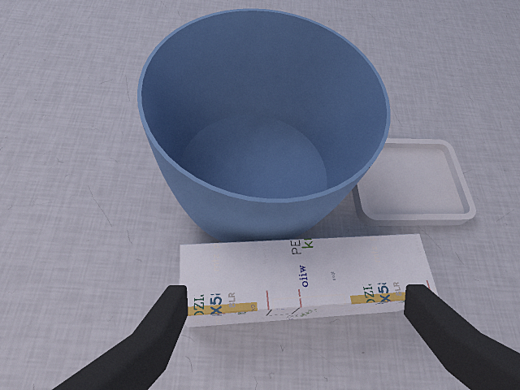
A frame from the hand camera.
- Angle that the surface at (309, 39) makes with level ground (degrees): 89 deg
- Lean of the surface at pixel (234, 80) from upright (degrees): 7 deg
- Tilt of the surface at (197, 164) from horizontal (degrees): 0 deg
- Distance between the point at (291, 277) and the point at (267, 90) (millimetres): 244 mm
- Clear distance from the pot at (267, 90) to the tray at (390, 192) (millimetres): 27 mm
